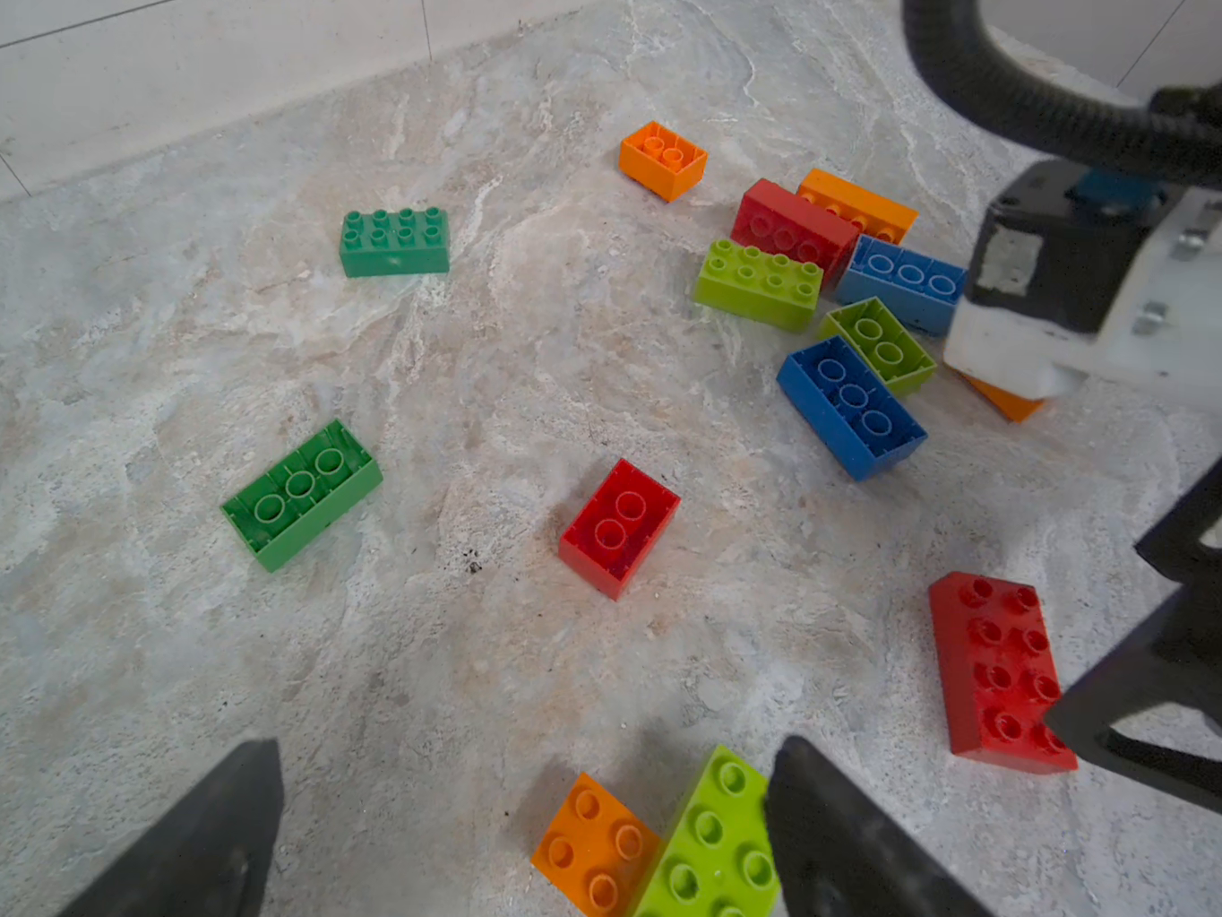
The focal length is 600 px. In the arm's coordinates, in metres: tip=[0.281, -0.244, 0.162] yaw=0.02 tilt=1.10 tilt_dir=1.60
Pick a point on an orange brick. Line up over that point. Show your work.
Orange brick: at (589, 846)
Where the gripper would land: (533, 828)
Error right in the picture ≈ 0.019 m
Error up in the picture ≈ -0.006 m
Picture right, in the arm's axes = (cos(yaw), sin(yaw)) = (cos(0.02), sin(0.02)) = (1.000, 0.020)
Picture up, in the arm's axes = (-sin(yaw), cos(yaw)) = (-0.020, 1.000)
Move = error right × picture right + error up × picture up = 0.019 × (1.000, 0.020) + (-0.006) × (-0.020, 1.000) = (0.019, -0.006) m
Target = tip + move = (0.281, -0.244) + (0.019, -0.006) = (0.300, -0.250) m
Length of the move = √(0.019² + (-0.006)²) = 0.01992 m
Lined up already (within 0.02 m)? 0.01992 < 0.02, so yes
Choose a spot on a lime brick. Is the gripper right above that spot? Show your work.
Lime brick: at (706, 849)
Where the gripper would land: (533, 828)
Error right in the picture ≈ 0.053 m
Error up in the picture ≈ -0.008 m
Picture right, in the arm's axes = (cos(yaw), sin(yaw)) = (cos(0.02), sin(0.02)) = (1.000, 0.020)
Picture up, in the arm's axes = (-sin(yaw), cos(yaw)) = (-0.020, 1.000)
Move = error right × picture right + error up × picture up = 0.053 × (1.000, 0.020) + (-0.008) × (-0.020, 1.000) = (0.053, -0.007) m
Target = tip + move = (0.281, -0.244) + (0.053, -0.007) = (0.334, -0.251) m
Length of the move = √(0.053² + (-0.007)²) = 0.053 m
Lined up (within 0.02 m)? 0.053 ≥ 0.02, so no
